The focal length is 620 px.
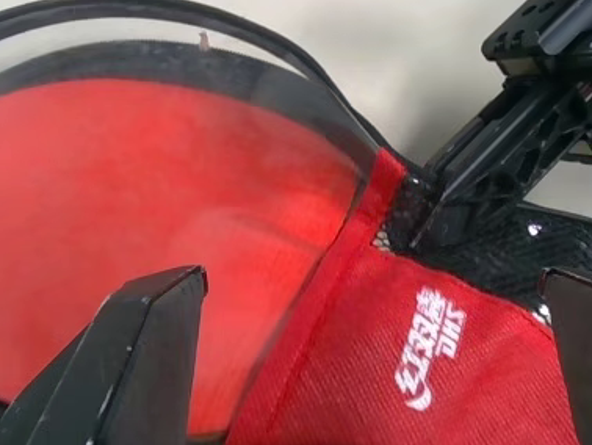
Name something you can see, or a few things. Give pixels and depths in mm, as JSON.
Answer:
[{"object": "table tennis paddle", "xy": [77, 224], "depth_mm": 193}]

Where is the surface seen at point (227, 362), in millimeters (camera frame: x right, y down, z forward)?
(-19, 39, 173)

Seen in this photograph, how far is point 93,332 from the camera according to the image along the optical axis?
74 mm

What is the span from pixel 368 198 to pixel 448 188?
28 mm

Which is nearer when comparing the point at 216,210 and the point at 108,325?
the point at 108,325

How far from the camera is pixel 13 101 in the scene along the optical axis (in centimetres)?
21.6

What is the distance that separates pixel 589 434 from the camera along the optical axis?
83mm

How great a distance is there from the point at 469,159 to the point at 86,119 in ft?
0.429

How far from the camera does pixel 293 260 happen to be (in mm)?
193

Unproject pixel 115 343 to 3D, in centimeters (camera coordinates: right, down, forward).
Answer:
(-2.1, 1.4, 7.2)

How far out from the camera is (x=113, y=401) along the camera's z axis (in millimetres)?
64

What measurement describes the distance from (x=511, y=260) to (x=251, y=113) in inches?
4.18

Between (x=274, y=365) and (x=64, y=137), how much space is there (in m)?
0.109

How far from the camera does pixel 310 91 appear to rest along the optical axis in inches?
9.28

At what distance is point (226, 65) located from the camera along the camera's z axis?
24.0 centimetres

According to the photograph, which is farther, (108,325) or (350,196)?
(350,196)

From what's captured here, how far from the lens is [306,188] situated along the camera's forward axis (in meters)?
0.212

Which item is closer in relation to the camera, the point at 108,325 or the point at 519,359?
the point at 108,325
